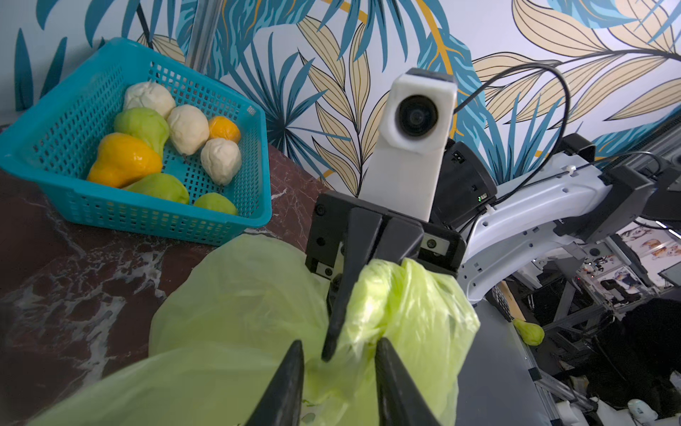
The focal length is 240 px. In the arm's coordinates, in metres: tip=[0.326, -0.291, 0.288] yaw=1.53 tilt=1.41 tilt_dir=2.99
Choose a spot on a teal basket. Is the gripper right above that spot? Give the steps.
Teal basket: at (62, 141)
Where the gripper would land: (340, 346)
Gap right in the image ≈ -0.271 m
Gap up in the image ≈ 0.232 m
Image right, in the arm's axes = (cos(yaw), sin(yaw)) = (cos(1.53), sin(1.53)) = (0.041, 0.999)
Image up, in the arm's axes = (-sin(yaw), cos(yaw)) = (-0.999, 0.041)
Move = gap right * image right + gap up * image up = -0.271 * (0.041, 0.999) + 0.232 * (-0.999, 0.041) = (-0.243, -0.261) m
Goal = tip + move = (0.326, -0.291) + (-0.243, -0.261) = (0.083, -0.552) m
Length of the move = sqrt((-0.243)^2 + (-0.261)^2) = 0.357 m
Lined up (within 0.02 m)? 0.357 >= 0.02, so no
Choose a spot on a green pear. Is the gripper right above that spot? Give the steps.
Green pear: at (211, 201)
Where the gripper would land: (340, 346)
Gap right in the image ≈ -0.099 m
Gap up in the image ≈ 0.249 m
Image right, in the arm's axes = (cos(yaw), sin(yaw)) = (cos(1.53), sin(1.53)) = (0.041, 0.999)
Image up, in the arm's axes = (-sin(yaw), cos(yaw)) = (-0.999, 0.041)
Move = gap right * image right + gap up * image up = -0.099 * (0.041, 0.999) + 0.249 * (-0.999, 0.041) = (-0.253, -0.089) m
Goal = tip + move = (0.326, -0.291) + (-0.253, -0.089) = (0.073, -0.380) m
Length of the move = sqrt((-0.253)^2 + (-0.089)^2) = 0.268 m
Lined up (within 0.02 m)? 0.268 >= 0.02, so no
